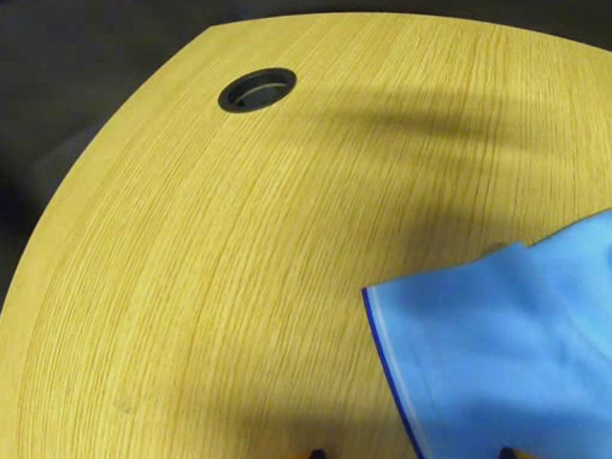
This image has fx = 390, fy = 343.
> When you look at this picture and think about how far things are from the camera, which would you say is nearer, pixel 508,394 or pixel 575,99?
Pixel 508,394
> So how far is the table near 148,268 from pixel 508,394? A rough figure will do. Say it as you would aloud.
Two hundred eleven millimetres
> Camera-to-spread sleeve near 486,365 range? A rough figure will do. Say it as you would aloud.
One hundred forty-one millimetres
> Now determine: pixel 322,301 or the table near 148,268, which is farther from the camera?
The table near 148,268
> What's the range from the camera to pixel 218,327? A rough figure will do. Say it as you would aloud.
One hundred eighty-nine millimetres
> How far away does pixel 240,109 sit from the point where this was shot? A rough figure will do. Say it as you would aloud.
Two hundred eighty millimetres
> Distance of pixel 418,210 from the lens? A rough figure will do. Say it as you would aloud.
One hundred ninety-five millimetres
